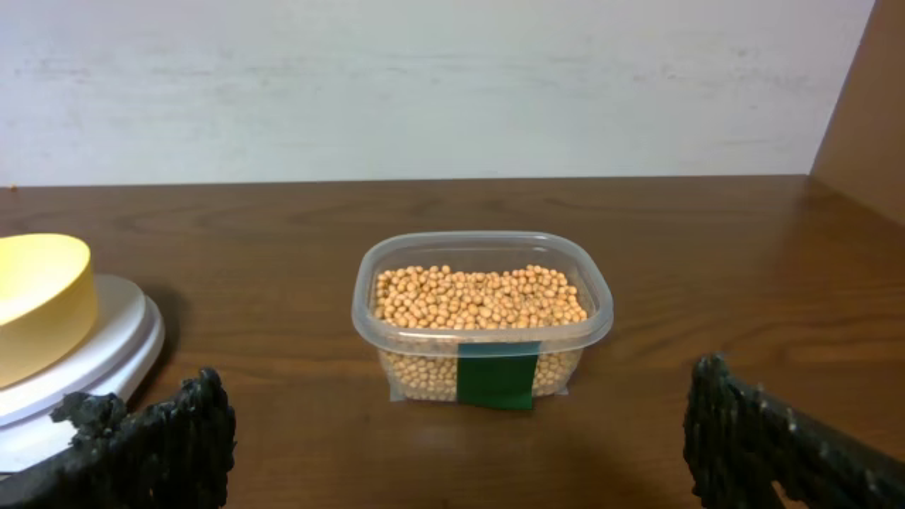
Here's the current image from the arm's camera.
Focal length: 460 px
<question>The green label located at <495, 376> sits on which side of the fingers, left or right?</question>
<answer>right</answer>
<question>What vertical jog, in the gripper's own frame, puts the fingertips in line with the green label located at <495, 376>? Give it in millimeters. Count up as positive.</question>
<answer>-108</answer>
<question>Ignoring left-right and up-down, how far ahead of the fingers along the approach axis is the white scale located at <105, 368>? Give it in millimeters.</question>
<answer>153</answer>
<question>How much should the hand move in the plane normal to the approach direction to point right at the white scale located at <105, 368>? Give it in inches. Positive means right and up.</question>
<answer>-8.4, -4.4</answer>
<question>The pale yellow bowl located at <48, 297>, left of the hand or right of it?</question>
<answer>left</answer>
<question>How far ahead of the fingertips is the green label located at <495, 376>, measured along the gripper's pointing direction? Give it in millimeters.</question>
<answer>144</answer>
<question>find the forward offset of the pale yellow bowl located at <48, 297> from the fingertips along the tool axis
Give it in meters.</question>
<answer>0.149</answer>
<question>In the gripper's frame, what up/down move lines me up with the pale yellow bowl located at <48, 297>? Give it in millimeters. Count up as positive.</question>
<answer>-59</answer>
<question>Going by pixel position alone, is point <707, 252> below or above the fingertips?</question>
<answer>above</answer>
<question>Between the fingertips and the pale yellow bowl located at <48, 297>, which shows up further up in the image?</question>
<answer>the pale yellow bowl located at <48, 297></answer>
